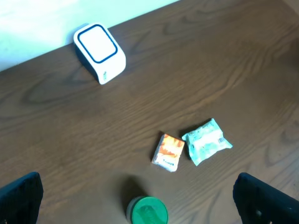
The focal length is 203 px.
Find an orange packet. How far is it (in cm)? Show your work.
Location: (169, 152)
Endpoints: (162, 167), (175, 137)
Apparent size = sqrt((175 - 162)^2 + (167 - 137)^2) = 33 px
Real size ≈ 7.4 cm
Distance from the camera = focal length * real size / apparent size = 203 * 7.4 / 33 = 45.5 cm
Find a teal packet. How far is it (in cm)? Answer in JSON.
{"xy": [207, 141], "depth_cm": 49.1}
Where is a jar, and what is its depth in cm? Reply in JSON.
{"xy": [149, 212], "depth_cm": 35.7}
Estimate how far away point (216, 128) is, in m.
0.512
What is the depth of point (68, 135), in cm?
46.6
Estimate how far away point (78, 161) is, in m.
0.448
